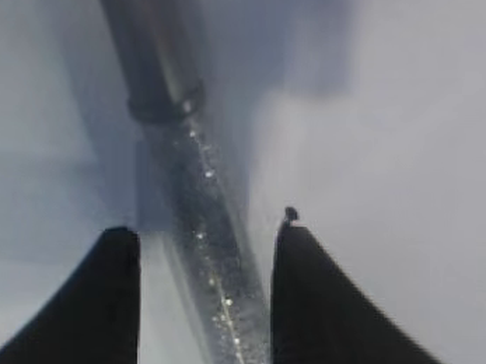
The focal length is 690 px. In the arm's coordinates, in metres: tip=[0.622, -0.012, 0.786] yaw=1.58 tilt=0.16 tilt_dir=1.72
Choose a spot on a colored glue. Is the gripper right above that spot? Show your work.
Colored glue: pixel (195, 203)
Going straight down, the gripper lands at: (199, 244)
Gap right in the picture ~ -0.001 m
Gap up in the picture ~ 0.008 m
Picture right, in the arm's axes = (cos(yaw), sin(yaw)) = (cos(1.58), sin(1.58)) = (-0.009, 1.000)
Picture up, in the arm's axes = (-sin(yaw), cos(yaw)) = (-1.000, -0.009)
Move = gap right * picture right + gap up * picture up = -0.001 * (-0.009, 1.000) + 0.008 * (-1.000, -0.009) = (-0.008, -0.001) m
Goal = tip + move = (0.622, -0.012) + (-0.008, -0.001) = (0.614, -0.013) m
Length of the move = sqrt((-0.008)**2 + (-0.001)**2) = 0.008 m
Lined up (within 0.02 m)? 0.008 < 0.02, so yes
